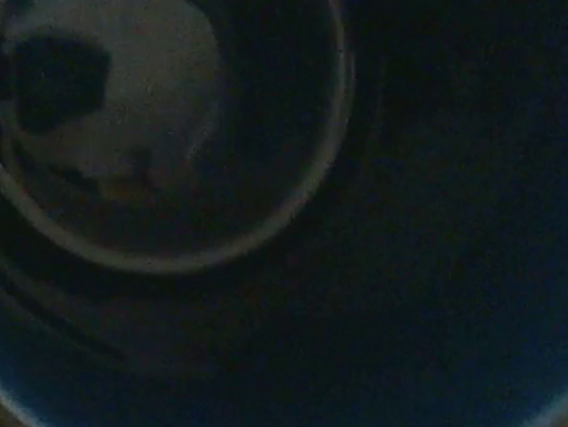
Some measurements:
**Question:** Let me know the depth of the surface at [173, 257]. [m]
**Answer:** About 0.138 m.

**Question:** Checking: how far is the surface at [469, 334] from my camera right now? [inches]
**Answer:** About 3.7 in.

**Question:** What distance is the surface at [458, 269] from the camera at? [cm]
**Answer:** About 10.2 cm.

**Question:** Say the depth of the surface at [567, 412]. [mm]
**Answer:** About 79 mm.

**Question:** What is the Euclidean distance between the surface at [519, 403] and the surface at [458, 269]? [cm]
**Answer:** About 2.5 cm.

